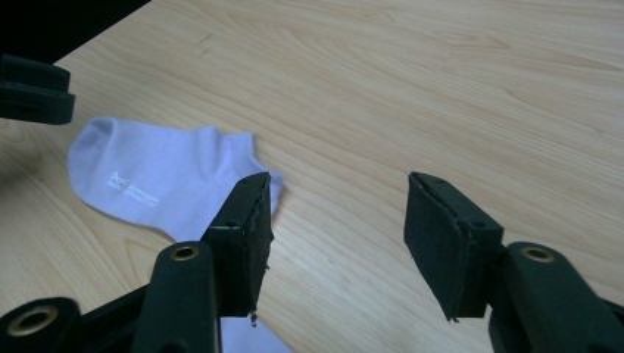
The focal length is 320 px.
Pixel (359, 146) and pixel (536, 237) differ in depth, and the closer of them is pixel (536, 237).
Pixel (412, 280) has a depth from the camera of 0.161 m.
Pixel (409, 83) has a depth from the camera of 0.244 m.
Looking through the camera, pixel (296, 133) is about 0.234 m away.
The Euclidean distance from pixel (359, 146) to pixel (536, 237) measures 0.112 m.
